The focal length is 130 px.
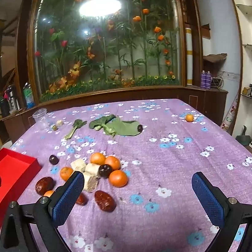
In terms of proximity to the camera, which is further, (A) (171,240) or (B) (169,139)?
(B) (169,139)

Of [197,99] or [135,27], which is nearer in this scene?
[135,27]

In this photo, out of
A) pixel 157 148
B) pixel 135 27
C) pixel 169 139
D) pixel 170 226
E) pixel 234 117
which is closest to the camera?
pixel 170 226

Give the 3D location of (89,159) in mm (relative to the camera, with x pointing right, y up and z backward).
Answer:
(-94, -83, -312)

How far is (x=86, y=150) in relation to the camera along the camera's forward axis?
13.88 inches

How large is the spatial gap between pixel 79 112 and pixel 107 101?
0.715m

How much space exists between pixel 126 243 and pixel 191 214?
0.112m

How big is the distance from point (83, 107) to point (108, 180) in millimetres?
596

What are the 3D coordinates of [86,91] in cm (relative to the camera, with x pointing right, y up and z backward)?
(-44.4, 38.5, -138.7)

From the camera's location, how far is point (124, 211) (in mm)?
177

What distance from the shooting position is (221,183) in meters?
0.189

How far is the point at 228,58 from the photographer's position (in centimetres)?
109.7

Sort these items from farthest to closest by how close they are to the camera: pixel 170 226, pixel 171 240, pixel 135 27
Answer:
1. pixel 135 27
2. pixel 170 226
3. pixel 171 240

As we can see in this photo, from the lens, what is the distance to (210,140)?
32.9 cm

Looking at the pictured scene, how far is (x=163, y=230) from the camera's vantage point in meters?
0.137

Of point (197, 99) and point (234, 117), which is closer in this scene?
point (234, 117)

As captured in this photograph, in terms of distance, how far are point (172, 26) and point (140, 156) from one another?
1.614 meters

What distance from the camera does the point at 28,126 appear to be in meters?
1.295

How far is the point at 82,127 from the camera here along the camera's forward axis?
49.3 cm

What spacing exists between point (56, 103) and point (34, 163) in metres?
1.268

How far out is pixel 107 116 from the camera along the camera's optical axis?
1.683 ft

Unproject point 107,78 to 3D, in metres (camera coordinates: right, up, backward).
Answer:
(-0.218, 0.538, -1.388)

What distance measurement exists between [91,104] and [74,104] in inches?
7.63
